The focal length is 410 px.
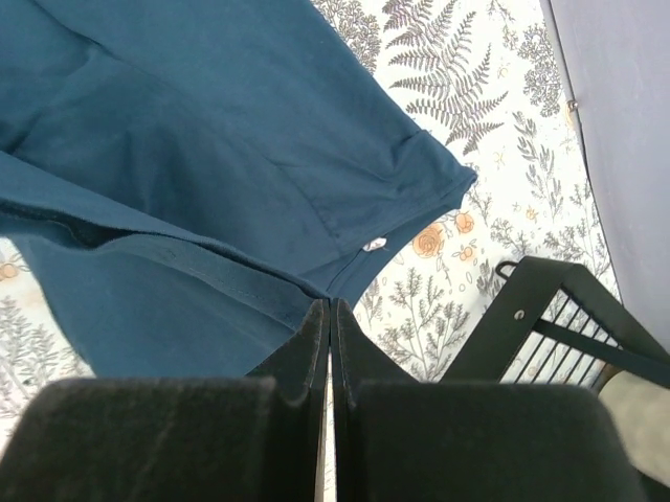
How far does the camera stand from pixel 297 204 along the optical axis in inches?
12.19

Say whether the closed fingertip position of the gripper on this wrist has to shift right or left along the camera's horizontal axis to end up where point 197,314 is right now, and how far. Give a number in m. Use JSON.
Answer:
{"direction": "left", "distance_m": 0.091}

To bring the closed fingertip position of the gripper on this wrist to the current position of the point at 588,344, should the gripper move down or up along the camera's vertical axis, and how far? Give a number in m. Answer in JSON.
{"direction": "down", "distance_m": 0.039}

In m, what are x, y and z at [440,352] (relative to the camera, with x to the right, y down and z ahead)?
(0.094, 0.087, 0.367)

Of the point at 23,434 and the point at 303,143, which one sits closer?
the point at 23,434

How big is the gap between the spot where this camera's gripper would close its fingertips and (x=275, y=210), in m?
0.17

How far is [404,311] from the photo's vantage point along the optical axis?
354 millimetres

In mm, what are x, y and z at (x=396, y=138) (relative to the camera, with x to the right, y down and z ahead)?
(48, -92, 324)

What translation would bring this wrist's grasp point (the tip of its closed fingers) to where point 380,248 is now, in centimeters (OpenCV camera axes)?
(3.8, -2.5, 18.4)

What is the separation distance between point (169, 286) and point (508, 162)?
0.30 metres

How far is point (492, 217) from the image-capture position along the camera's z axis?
0.37m

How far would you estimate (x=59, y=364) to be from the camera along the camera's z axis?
28.7 cm

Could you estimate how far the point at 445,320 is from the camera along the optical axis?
0.36 metres

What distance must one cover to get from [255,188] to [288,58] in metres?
0.10

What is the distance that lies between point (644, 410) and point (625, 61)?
0.31 metres

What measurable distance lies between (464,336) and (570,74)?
0.27m

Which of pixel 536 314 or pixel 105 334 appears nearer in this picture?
pixel 105 334

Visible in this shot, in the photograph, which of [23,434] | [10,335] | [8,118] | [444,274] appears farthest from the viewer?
[444,274]

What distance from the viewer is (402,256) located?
0.35 m

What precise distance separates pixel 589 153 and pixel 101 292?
443 millimetres

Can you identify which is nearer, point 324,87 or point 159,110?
point 159,110

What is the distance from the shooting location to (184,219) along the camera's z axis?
291mm

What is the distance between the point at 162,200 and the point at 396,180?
0.17 metres

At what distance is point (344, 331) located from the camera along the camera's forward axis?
10.9cm

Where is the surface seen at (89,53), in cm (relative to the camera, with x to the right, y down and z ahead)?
(-16.2, -13.3, 26.7)

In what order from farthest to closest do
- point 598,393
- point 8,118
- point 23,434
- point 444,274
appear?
point 598,393 > point 444,274 > point 8,118 > point 23,434

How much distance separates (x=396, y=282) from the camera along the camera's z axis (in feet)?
1.15
